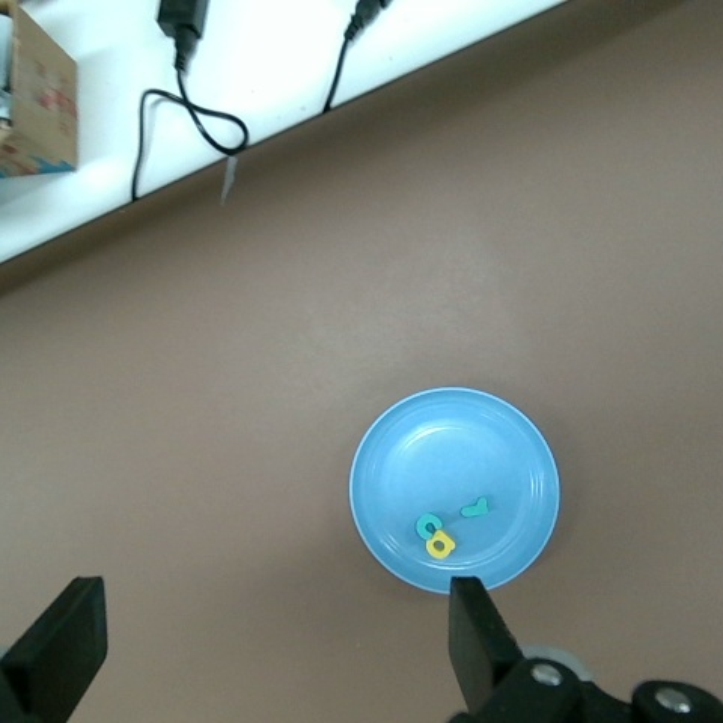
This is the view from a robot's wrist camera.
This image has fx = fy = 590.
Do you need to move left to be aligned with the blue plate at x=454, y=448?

nope

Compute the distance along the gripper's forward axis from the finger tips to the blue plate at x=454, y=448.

Still 40.8 centimetres.

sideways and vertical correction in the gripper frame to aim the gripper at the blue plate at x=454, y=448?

Move the gripper 14.5 centimetres right and 5.2 centimetres down.

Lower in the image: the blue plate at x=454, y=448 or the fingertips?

The fingertips are lower in the image.

